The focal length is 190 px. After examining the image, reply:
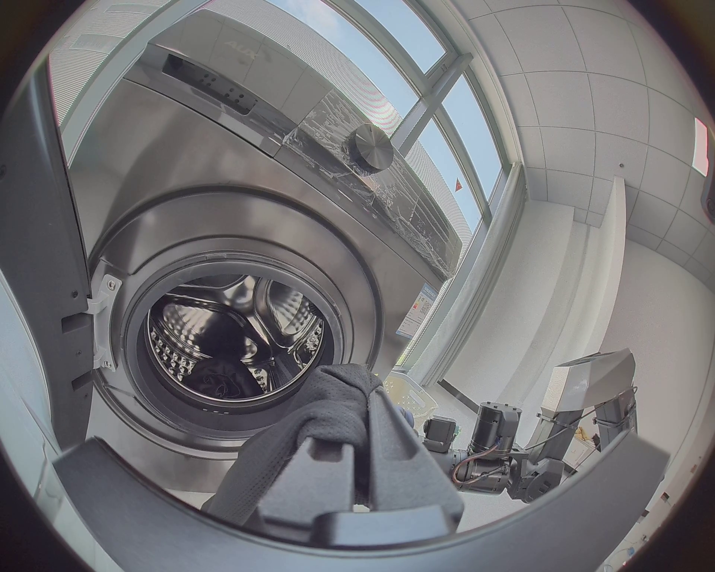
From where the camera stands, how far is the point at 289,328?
0.589 metres

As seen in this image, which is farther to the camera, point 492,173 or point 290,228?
point 492,173

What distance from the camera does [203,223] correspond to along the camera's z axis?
0.509 feet

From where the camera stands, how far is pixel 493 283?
6.623 ft

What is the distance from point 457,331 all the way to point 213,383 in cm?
200.1

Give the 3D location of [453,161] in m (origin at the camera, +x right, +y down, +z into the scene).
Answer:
(0.831, -1.065, 1.376)

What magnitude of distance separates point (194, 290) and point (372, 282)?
433 mm

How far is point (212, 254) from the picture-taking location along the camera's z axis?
0.166m

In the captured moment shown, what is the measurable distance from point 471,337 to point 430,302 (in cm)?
221.0

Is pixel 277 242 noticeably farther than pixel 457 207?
No

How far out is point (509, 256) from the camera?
6.730ft

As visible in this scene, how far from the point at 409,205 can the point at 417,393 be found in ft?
2.882

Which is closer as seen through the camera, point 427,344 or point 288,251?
point 288,251

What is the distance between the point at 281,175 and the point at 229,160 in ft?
0.173

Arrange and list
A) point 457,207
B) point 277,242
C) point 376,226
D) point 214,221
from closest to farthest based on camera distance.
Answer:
1. point 214,221
2. point 277,242
3. point 376,226
4. point 457,207

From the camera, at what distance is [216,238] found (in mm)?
168

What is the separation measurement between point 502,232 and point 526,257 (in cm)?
57.1

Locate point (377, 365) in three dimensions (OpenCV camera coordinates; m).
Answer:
(0.040, 0.155, 0.359)

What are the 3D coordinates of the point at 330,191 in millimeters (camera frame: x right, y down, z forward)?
(-29, -104, 200)

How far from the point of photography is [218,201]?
0.155 m

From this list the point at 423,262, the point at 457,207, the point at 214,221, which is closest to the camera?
the point at 214,221

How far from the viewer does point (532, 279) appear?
70.61 inches

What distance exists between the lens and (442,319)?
1.878 metres
